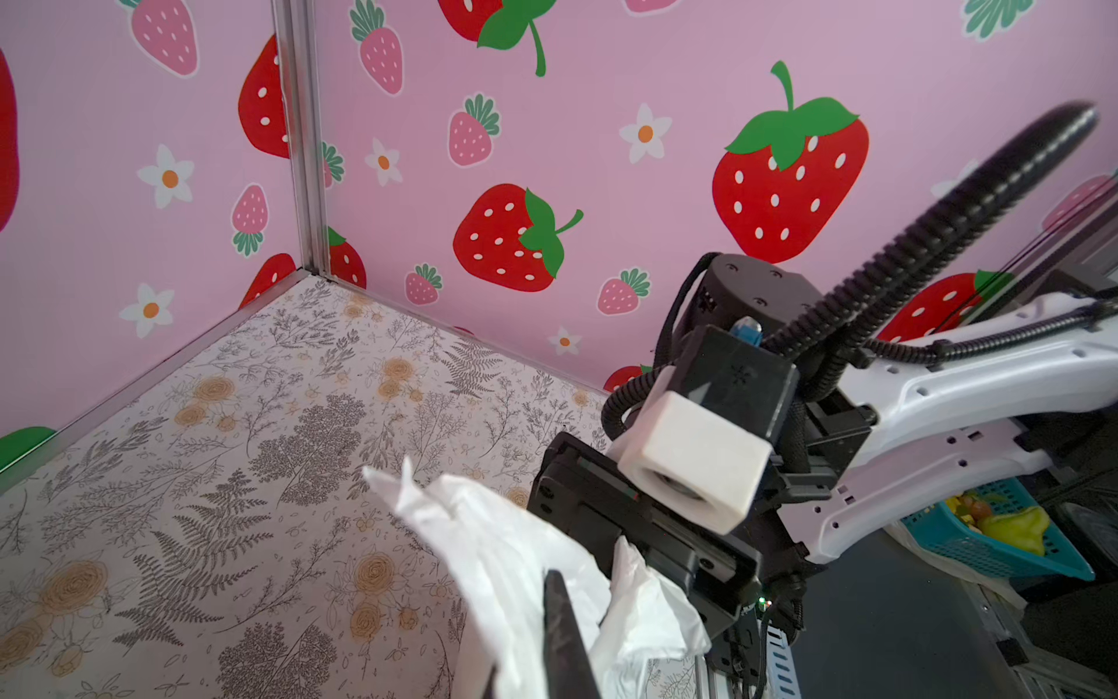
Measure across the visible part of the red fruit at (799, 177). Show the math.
Physical size ≈ 15.8 cm
Edges: (734, 140), (841, 201)
Apparent size = √((841 − 734)² + (201 − 140)²) = 123 px
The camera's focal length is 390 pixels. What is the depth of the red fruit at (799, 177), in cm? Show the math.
Depth = focal length × physical size ÷ apparent size = 390 × 15.8 ÷ 123 = 50.1 cm
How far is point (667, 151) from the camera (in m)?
0.509
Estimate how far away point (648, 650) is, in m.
0.113
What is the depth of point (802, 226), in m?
0.526
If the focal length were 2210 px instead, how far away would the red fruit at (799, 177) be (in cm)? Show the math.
Depth = focal length × physical size ÷ apparent size = 2210 × 15.8 ÷ 123 = 283.9 cm
